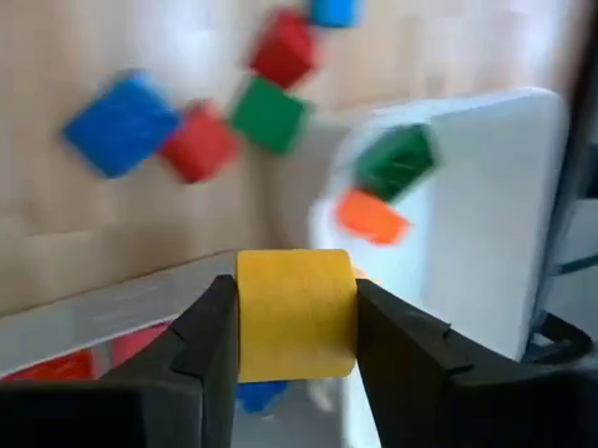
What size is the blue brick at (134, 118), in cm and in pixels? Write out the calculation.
True size ≈ 4.6 cm
Opposite edges: (87, 158), (160, 97)
Size in the image = √((160 - 87)² + (158 - 97)²) = 95 px
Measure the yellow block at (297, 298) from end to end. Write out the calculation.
True size ≈ 3.1 cm
Opposite edges: (296, 250), (299, 378)
Size in the image = √((299 - 296)² + (378 - 250)²) = 128 px
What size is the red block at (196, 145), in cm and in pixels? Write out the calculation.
True size ≈ 3.4 cm
Opposite edges: (173, 166), (223, 122)
Size in the image = √((223 - 173)² + (166 - 122)²) = 67 px
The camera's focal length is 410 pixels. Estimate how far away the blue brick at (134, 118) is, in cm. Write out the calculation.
Distance = focal length × true size / size in the image = 410 × 4.6 / 95 = 19.9 cm
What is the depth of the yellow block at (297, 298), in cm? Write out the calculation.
Distance = focal length × true size / size in the image = 410 × 3.1 / 128 = 9.9 cm
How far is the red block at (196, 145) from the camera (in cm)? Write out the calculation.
Distance = focal length × true size / size in the image = 410 × 3.4 / 67 = 20.8 cm
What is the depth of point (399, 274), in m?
0.317
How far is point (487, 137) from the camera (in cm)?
24.1
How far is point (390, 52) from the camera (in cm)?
25.0
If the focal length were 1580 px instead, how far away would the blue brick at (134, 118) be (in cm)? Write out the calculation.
Distance = focal length × true size / size in the image = 1580 × 4.6 / 95 = 76.5 cm
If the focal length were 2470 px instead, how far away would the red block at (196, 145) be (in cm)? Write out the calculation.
Distance = focal length × true size / size in the image = 2470 × 3.4 / 67 = 125.3 cm
